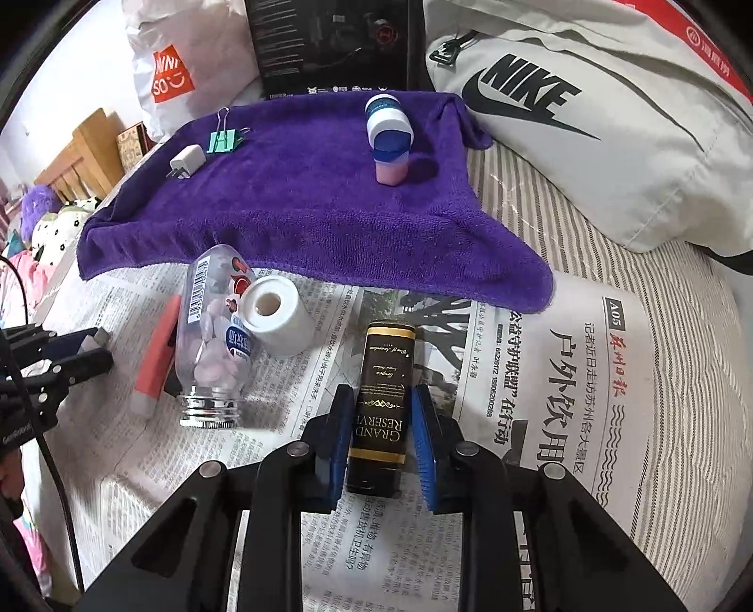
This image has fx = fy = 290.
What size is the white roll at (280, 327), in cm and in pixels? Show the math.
Actual size ≈ 3.9 cm
Edges: (256, 280), (295, 355)
Size in pixels = √((295 − 256)² + (355 − 280)²) = 85 px
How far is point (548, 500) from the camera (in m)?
0.052
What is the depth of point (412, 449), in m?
0.113
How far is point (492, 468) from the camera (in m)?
0.066
